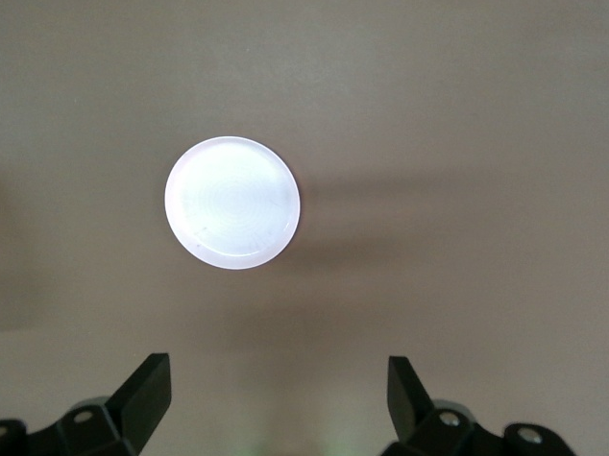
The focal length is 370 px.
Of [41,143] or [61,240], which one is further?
[61,240]

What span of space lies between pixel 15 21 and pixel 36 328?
440 millimetres

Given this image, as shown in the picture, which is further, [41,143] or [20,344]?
[20,344]

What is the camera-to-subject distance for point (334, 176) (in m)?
0.510

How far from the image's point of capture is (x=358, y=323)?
1.857 feet

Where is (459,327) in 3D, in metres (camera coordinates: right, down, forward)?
(0.237, 0.153, 0.563)

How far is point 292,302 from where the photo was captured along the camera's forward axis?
0.561m

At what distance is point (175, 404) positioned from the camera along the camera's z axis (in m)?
0.617

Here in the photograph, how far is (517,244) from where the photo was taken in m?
0.526

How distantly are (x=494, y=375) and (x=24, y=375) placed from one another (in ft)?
2.508

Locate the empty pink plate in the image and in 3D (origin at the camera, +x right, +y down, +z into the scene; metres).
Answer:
(232, 204), at (-0.100, -0.034, 0.523)

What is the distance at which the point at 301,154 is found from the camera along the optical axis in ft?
1.654

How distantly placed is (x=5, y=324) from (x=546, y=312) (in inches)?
33.00

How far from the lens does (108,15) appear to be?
0.464 metres

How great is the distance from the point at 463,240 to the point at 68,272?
58.6 centimetres

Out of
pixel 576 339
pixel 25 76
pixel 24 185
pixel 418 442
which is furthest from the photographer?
pixel 576 339

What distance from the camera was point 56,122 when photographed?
0.501 meters

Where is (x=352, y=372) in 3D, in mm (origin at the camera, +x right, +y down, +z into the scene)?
(76, 230, 589)
